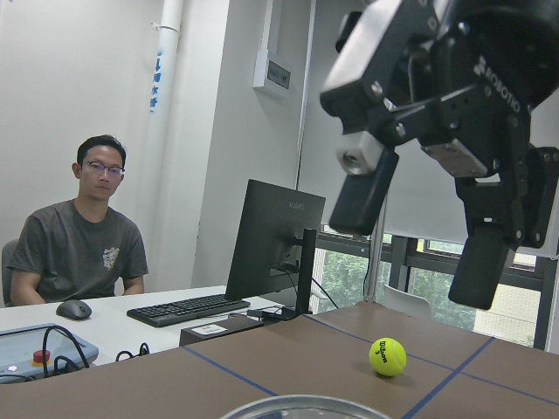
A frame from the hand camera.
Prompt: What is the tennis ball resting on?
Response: The tennis ball is on the brown tabletop marked with blue lines.

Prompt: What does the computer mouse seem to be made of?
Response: Black plastic

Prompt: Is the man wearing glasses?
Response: Yes, he is.

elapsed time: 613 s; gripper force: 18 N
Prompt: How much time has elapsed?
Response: The elapsed time is 613 s.

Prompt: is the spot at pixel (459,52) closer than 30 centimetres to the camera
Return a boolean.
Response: True

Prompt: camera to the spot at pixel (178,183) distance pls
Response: 247 centimetres.

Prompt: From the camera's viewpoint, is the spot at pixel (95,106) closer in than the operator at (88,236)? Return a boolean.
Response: False

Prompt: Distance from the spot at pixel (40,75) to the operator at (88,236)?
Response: 108 centimetres.

